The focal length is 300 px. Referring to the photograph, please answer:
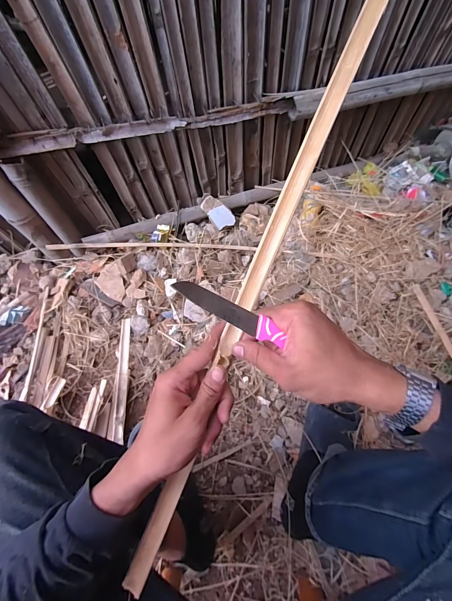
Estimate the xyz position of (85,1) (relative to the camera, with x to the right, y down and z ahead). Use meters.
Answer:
(-0.236, -0.506, 0.429)

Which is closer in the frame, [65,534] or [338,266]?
[65,534]

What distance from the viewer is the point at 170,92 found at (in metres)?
0.597

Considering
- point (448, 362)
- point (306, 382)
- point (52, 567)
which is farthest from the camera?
point (448, 362)

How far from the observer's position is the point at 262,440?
0.780 m

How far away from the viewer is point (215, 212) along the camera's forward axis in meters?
0.871

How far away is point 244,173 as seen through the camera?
85.6 centimetres

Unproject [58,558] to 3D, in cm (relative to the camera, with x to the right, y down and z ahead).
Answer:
(-14.3, 21.5, 30.3)

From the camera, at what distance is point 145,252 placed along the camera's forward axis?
890 millimetres

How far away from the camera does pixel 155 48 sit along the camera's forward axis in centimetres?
51.5

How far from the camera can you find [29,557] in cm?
31.4

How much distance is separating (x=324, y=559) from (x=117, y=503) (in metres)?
0.591

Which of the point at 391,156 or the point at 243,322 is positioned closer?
the point at 243,322

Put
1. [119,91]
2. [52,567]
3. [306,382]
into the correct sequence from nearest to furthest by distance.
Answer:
[306,382], [52,567], [119,91]

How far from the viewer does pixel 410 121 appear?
35.53 inches

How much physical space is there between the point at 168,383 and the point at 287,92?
0.709 m

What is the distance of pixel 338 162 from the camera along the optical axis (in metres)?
0.966

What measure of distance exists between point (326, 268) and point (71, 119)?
29.60 inches

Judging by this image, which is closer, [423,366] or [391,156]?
[423,366]

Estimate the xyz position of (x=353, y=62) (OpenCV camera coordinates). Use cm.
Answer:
(13.7, -25.9, 27.6)

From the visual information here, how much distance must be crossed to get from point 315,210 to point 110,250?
0.640 metres

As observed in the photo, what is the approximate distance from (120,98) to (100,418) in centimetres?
74.6

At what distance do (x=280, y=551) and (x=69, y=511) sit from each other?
1.877 ft
